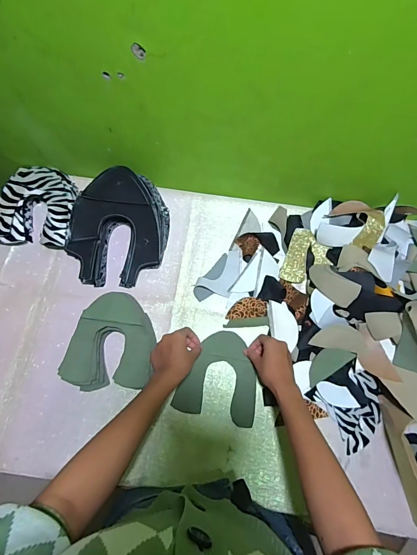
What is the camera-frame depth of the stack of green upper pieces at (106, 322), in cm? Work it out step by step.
Edge pixels: (107, 293), (107, 385)
Actual span parallel to the image plane ≈ 17.6 cm
Span in pixels = 385 − 293 = 92 px
Focal length ≈ 330 px
Depth = focal length × actual span ÷ span in pixels = 330 × 17.6 ÷ 92 = 63.1 cm
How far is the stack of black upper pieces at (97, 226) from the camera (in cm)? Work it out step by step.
Edge pixels: (123, 166), (123, 287)
Actual span parallel to the image plane ≈ 25.3 cm
Span in pixels = 287 − 166 = 121 px
Depth = focal length × actual span ÷ span in pixels = 330 × 25.3 ÷ 121 = 69.0 cm
